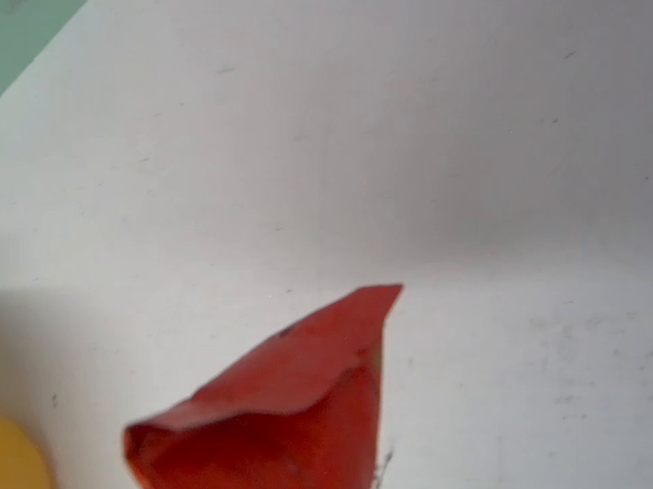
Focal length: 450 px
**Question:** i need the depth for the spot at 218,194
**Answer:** about 7.8 inches

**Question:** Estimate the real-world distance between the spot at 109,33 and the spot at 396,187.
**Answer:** about 5.9 inches

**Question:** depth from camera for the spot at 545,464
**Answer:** about 7.5 inches

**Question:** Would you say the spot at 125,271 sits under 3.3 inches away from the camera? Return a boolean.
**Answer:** false

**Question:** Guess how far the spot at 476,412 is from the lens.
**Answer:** about 7.5 inches

